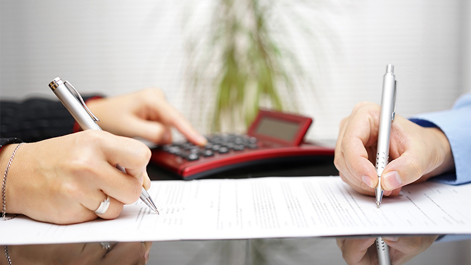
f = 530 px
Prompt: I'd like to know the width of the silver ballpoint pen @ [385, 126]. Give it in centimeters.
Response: 0.9 cm or so.

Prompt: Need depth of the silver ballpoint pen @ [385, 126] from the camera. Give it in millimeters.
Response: 465 mm.

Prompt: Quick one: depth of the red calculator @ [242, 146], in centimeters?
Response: The depth is 60.3 cm.

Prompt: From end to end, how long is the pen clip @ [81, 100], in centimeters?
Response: Best guess, 4.2 cm.

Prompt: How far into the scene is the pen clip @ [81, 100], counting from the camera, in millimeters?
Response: That's 431 mm.

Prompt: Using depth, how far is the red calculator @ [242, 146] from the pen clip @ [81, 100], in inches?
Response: I'd say 8.7 in.

